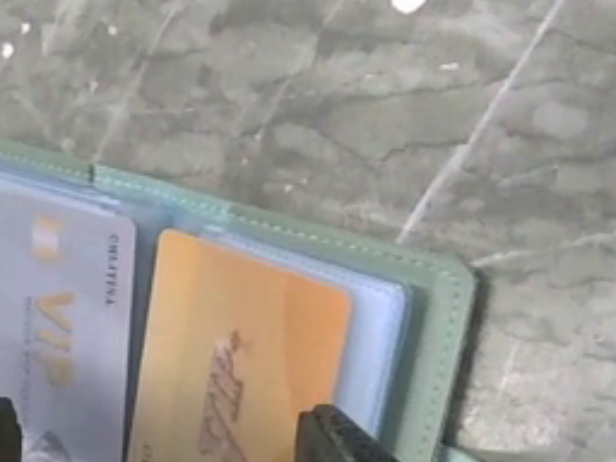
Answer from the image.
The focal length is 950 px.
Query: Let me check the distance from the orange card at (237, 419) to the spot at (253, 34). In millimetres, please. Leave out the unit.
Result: 88
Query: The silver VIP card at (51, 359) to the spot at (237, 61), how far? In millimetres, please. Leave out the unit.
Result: 92
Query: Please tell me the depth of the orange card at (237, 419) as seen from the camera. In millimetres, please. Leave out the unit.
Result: 220
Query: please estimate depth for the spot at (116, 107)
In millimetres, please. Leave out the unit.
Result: 237
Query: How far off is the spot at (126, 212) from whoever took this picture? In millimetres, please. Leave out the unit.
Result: 230
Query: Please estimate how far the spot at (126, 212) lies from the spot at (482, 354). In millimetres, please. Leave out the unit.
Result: 90
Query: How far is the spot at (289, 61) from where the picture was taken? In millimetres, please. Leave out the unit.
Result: 214
